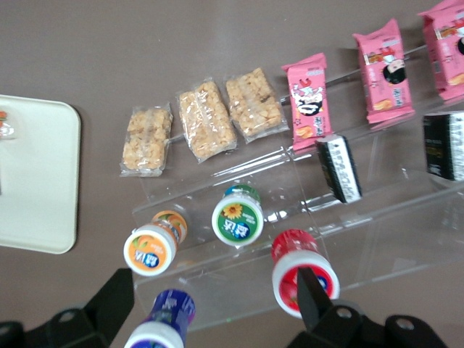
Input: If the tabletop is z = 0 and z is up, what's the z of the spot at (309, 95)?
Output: 66mm
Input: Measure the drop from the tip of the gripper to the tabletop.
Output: 307mm
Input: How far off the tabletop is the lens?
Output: 452mm
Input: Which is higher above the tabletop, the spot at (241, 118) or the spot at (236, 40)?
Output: the spot at (241, 118)
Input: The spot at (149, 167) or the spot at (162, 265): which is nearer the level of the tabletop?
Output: the spot at (149, 167)
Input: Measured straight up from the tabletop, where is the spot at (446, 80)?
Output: 64mm
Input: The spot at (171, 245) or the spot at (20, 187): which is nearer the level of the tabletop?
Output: the spot at (20, 187)
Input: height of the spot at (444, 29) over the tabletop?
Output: 65mm
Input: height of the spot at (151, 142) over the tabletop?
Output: 48mm
